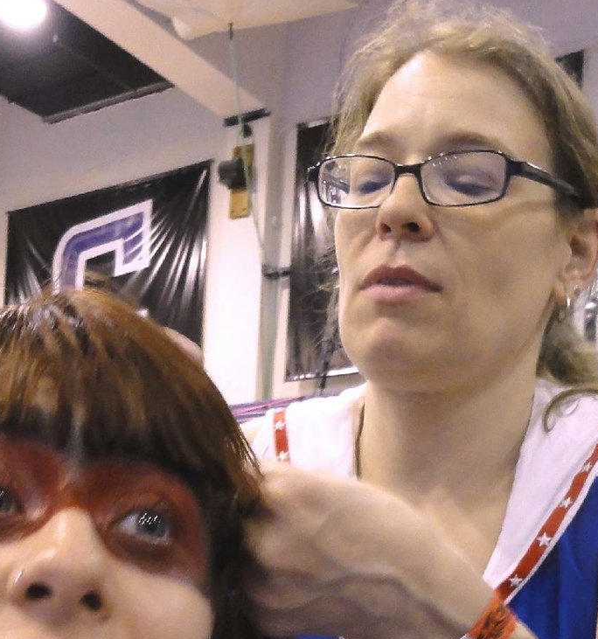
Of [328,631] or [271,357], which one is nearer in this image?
[328,631]

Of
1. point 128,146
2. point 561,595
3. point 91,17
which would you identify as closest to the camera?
point 561,595

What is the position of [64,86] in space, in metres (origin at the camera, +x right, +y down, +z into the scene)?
(-1.02, -1.01, 4.28)

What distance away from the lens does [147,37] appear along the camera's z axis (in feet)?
10.8

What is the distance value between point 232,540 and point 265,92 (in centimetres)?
322

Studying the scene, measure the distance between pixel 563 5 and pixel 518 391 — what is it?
249 cm

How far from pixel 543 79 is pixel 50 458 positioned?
619mm

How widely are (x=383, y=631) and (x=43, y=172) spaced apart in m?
4.22

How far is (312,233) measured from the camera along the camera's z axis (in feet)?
11.1

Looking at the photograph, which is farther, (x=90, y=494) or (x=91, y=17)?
(x=91, y=17)

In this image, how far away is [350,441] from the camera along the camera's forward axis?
958 mm

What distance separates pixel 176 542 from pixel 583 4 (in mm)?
2885

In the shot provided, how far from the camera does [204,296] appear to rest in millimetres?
3670

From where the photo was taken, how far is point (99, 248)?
4.06 meters

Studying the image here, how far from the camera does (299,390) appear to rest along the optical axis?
3387mm

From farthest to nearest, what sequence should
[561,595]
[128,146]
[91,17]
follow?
[128,146] → [91,17] → [561,595]

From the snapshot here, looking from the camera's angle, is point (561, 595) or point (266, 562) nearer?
point (266, 562)

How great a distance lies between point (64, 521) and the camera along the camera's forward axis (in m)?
0.49

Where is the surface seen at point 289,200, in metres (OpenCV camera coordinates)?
(-0.03, -0.43, 3.57)

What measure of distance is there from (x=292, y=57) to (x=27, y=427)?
338 centimetres

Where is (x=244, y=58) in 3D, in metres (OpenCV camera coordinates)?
(-0.20, -0.94, 3.56)

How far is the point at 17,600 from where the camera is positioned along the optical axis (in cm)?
46

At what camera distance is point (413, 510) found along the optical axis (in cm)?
56
